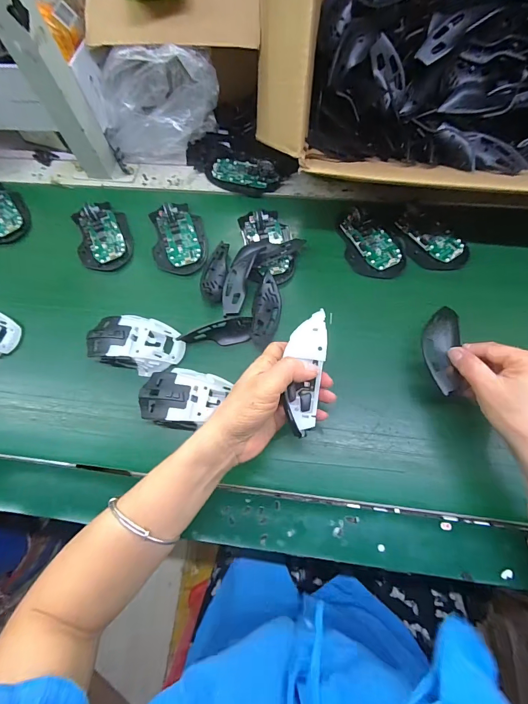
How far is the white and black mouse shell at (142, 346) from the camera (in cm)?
41.6
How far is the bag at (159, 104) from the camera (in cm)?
48.8
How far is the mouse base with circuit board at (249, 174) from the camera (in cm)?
52.3
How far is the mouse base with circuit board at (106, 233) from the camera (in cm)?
49.1
